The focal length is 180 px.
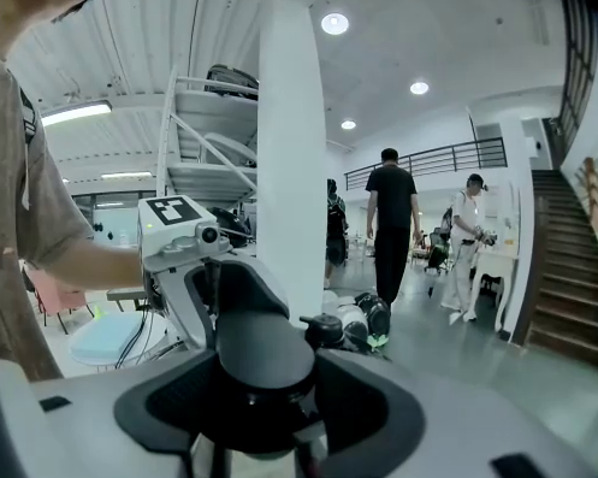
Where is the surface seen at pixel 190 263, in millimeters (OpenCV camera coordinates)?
(-102, 22, 151)

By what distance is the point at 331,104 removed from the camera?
211.40 inches

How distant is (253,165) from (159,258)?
3.295 feet

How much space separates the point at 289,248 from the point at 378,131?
299.05 inches

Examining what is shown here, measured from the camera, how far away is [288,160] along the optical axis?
0.711 meters

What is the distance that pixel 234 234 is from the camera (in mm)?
936

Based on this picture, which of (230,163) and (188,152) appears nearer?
(230,163)

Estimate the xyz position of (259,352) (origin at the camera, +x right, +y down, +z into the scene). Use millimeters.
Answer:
(-21, 64, 89)

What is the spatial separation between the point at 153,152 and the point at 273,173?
4.083 meters

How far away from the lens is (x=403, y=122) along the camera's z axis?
5.558 m

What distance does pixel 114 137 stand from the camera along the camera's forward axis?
2.031m

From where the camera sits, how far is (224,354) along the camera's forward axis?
3.23 inches

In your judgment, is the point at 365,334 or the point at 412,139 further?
the point at 412,139

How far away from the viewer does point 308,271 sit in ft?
2.527

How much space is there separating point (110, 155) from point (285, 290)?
4.753m

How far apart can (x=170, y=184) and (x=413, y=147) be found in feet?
23.091

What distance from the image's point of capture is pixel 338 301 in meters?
1.044

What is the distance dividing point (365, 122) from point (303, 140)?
7275 millimetres

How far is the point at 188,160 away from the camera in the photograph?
4.983 ft

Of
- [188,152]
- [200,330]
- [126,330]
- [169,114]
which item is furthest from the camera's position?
[188,152]

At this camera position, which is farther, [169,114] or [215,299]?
[169,114]

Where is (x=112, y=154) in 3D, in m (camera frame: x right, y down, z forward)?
(-3.839, -1.979, 2.494)

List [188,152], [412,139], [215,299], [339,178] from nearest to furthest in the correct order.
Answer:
[215,299] → [188,152] → [412,139] → [339,178]
